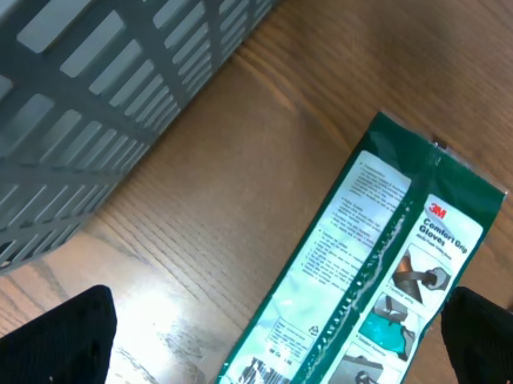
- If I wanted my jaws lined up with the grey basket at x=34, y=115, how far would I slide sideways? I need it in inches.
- left: 3.1 inches
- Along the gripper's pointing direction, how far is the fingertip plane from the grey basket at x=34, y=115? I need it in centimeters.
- 5.0 centimeters
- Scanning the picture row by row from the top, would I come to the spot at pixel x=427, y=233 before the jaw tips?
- yes
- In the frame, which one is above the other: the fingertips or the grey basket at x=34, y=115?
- the grey basket at x=34, y=115
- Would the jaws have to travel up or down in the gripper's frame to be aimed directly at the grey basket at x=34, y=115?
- up
